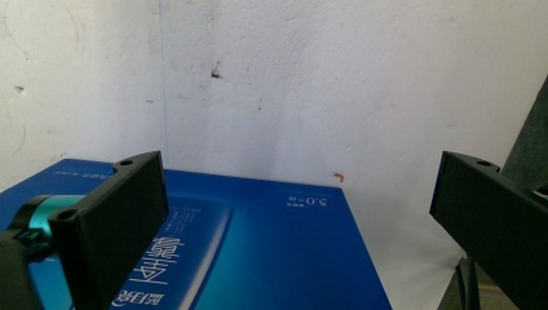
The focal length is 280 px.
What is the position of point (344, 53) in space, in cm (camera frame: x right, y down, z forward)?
(5.3, -7.7, 21.1)

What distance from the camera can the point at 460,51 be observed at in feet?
0.692

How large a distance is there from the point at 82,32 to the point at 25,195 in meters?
0.121

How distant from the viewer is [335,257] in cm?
17.1

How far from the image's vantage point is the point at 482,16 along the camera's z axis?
20.2cm

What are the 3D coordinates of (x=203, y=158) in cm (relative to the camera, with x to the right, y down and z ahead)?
(-6.1, 0.3, 24.3)

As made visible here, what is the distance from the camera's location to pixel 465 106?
0.747ft

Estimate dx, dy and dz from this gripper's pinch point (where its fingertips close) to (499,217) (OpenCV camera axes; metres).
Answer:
(0.049, 0.009, -0.041)

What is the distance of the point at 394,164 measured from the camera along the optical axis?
24.7 cm

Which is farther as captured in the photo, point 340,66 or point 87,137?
point 87,137

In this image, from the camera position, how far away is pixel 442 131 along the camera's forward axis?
0.773ft

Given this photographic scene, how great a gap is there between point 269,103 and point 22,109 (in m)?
0.200

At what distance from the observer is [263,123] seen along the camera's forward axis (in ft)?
0.760

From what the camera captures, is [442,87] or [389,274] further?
[389,274]

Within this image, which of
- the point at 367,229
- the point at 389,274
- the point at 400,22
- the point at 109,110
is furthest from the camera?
the point at 389,274

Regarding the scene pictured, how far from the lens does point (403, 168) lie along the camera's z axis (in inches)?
9.81

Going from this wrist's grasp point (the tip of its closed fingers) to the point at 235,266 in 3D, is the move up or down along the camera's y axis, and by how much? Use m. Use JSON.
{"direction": "down", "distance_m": 0.054}

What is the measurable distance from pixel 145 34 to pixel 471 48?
0.244 meters

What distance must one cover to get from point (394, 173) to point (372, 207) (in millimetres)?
39

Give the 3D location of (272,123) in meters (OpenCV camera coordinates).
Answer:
(-0.002, -0.026, 0.232)

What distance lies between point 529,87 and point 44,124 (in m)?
0.395

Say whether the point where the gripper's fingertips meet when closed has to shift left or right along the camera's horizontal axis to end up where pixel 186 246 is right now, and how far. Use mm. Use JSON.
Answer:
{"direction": "left", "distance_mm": 61}

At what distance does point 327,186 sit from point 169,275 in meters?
0.152

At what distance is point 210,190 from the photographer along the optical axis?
22.4cm

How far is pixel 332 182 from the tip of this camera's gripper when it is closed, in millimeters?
148

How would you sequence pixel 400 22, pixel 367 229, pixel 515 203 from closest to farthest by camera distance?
1. pixel 515 203
2. pixel 400 22
3. pixel 367 229

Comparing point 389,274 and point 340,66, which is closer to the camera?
point 340,66
